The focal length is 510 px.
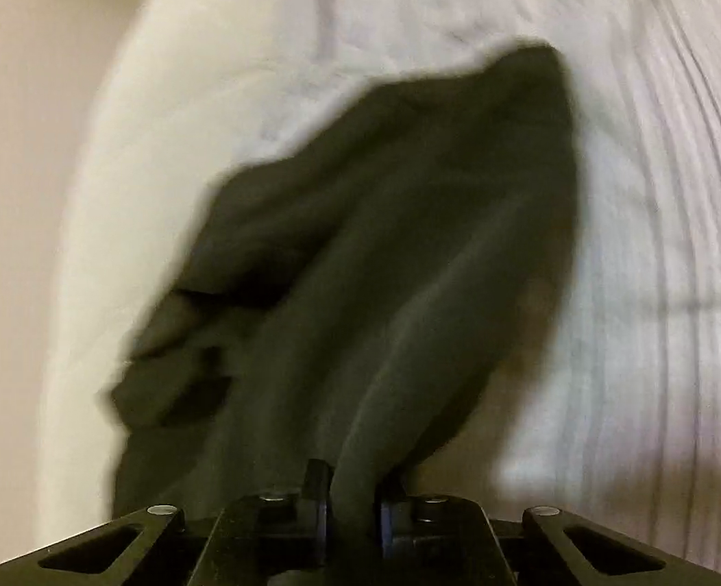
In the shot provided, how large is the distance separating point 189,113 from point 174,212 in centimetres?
13.6

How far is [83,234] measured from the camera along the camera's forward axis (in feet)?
1.859

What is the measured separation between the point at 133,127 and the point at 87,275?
19.6 cm

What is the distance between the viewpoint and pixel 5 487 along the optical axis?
0.571 metres

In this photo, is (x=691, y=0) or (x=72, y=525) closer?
(x=691, y=0)

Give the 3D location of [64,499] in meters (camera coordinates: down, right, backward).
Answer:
(0.239, -0.359, -0.507)

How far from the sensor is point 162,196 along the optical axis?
1.815 ft

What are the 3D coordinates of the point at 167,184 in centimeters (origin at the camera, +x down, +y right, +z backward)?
(-12.9, -22.1, -55.6)

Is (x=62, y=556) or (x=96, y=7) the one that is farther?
(x=96, y=7)

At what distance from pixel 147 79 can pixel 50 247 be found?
290 mm

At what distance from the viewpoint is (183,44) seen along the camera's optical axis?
0.610 metres

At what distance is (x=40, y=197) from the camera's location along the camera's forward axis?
0.675 meters

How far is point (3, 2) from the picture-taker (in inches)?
26.29

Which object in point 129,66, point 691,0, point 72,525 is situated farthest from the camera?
point 129,66

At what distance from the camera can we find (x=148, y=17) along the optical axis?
2.111ft

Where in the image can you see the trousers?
[408,235]

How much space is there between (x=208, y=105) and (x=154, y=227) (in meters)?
0.165

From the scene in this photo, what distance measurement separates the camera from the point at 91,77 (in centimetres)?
73.8
